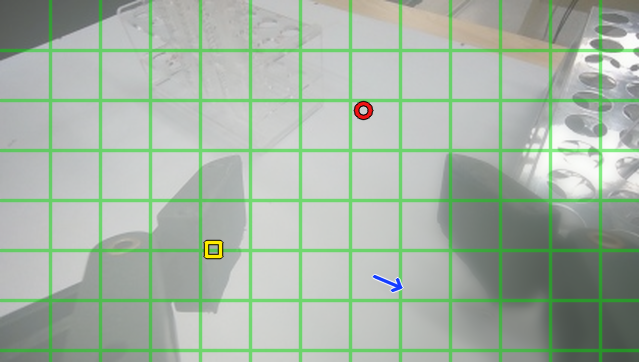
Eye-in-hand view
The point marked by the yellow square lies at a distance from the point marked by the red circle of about 24 cm.
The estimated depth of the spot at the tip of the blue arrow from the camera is 19 cm.
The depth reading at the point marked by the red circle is 29 cm.
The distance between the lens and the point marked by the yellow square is 8 cm.
